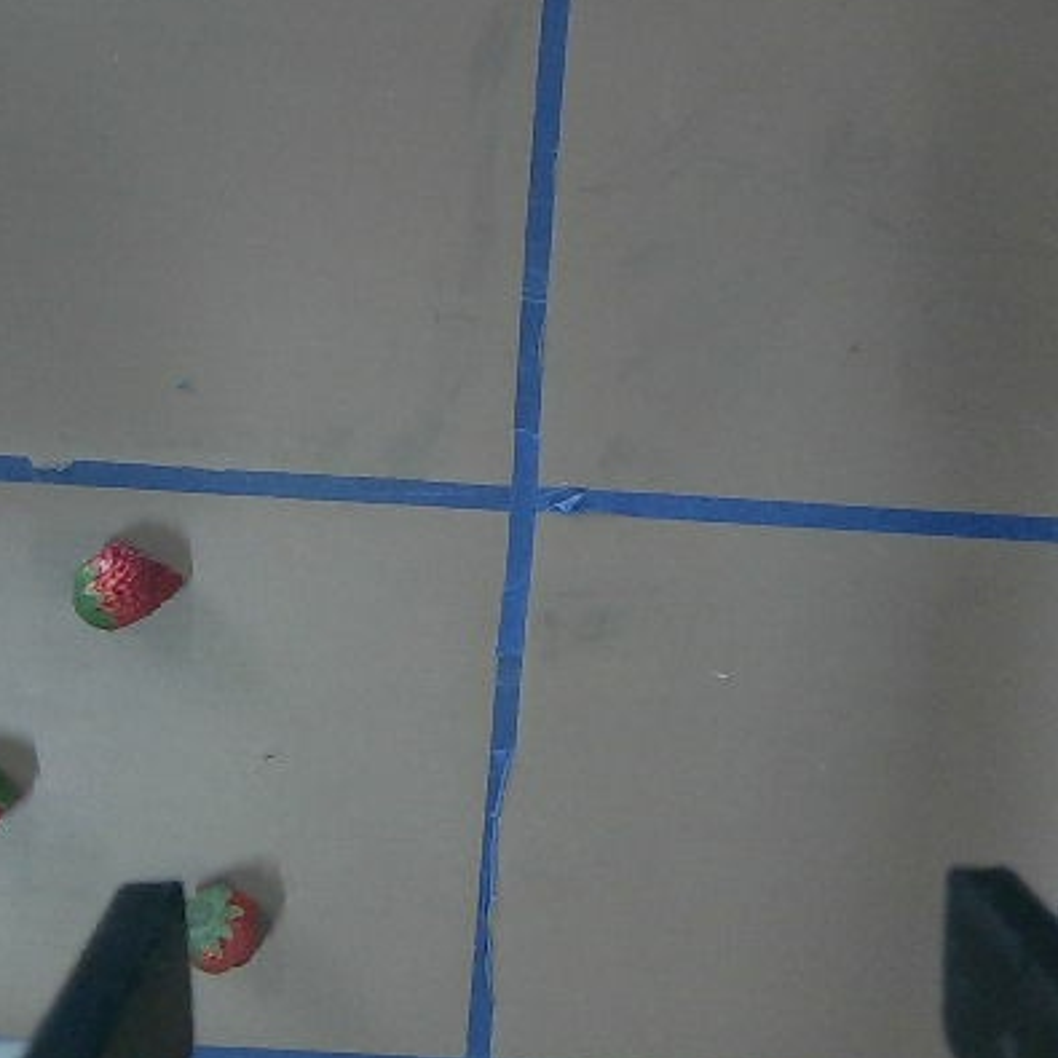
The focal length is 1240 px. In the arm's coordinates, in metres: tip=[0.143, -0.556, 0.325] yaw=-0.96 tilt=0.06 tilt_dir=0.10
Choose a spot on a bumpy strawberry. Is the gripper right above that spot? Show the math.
Bumpy strawberry: pixel (124, 585)
Where the gripper would land: (481, 561)
Error right in the picture ≈ -0.131 m
Error up in the picture ≈ -0.001 m
Picture right, in the arm's axes = (cos(yaw), sin(yaw)) = (cos(-0.96), sin(-0.96)) = (0.574, -0.819)
Picture up, in the arm's axes = (-sin(yaw), cos(yaw)) = (0.819, 0.574)
Move = error right * picture right + error up * picture up = -0.131 * (0.574, -0.819) + (-0.001) * (0.819, 0.574) = (-0.076, 0.107) m
New position = tip + move = (0.143, -0.556) + (-0.076, 0.107) = (0.067, -0.449) m
Distance to move = sqrt((-0.076)^2 + 0.107^2) = 0.131 m
Lined up (within 0.02 m)? 0.131 >= 0.02, so no
